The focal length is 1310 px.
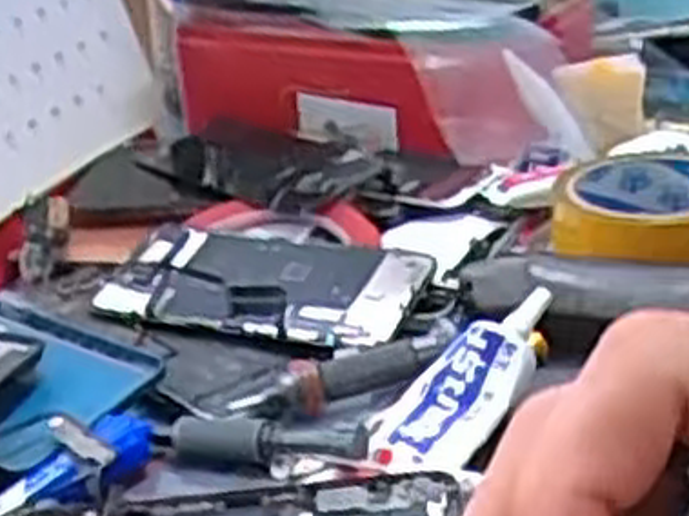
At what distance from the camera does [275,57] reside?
772 mm

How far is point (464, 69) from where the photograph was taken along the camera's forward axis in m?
0.696

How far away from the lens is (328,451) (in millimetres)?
475

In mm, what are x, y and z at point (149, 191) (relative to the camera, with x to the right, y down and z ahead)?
(-104, -36, 729)

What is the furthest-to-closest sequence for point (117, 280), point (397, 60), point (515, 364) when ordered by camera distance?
point (397, 60), point (117, 280), point (515, 364)

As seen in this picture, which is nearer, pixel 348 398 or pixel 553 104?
pixel 348 398

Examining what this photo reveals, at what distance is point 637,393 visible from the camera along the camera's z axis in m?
0.195

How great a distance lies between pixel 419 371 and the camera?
51.6 cm

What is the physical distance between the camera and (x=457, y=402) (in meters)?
0.483

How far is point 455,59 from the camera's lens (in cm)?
69.0

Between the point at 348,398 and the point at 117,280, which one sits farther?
the point at 117,280

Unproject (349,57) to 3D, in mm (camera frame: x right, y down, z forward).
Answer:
(4, -112, 737)

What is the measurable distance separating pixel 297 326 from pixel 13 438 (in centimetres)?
12.6

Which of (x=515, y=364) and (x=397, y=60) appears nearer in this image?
(x=515, y=364)

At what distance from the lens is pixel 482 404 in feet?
1.568

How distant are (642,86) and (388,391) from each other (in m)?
0.324

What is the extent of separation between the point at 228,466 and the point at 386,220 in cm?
20.4

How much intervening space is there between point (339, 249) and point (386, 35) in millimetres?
162

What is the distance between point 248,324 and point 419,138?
0.652ft

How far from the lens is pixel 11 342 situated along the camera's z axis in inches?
21.45

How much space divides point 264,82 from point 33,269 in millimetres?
207

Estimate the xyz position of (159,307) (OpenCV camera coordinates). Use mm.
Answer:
(-80, 22, 589)

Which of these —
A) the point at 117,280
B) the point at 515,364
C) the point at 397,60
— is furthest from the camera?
the point at 397,60
